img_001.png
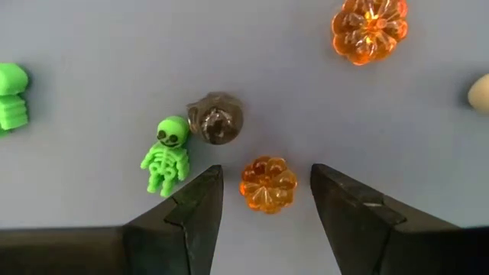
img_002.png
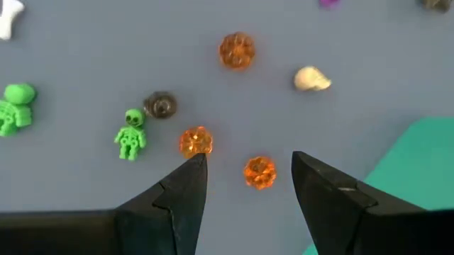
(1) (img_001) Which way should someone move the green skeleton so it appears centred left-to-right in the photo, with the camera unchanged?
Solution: right
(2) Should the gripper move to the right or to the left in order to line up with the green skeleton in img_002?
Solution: left
